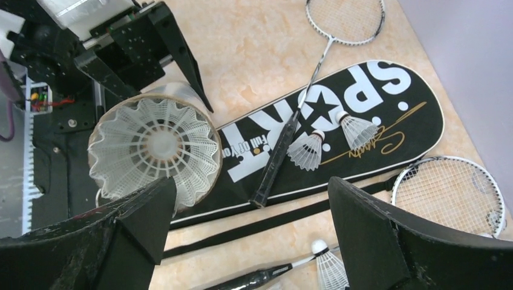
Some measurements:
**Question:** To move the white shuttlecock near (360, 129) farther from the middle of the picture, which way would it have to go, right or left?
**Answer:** right

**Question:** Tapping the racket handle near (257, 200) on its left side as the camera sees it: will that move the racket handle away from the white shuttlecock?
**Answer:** no

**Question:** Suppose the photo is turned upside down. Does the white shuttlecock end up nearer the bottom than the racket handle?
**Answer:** yes

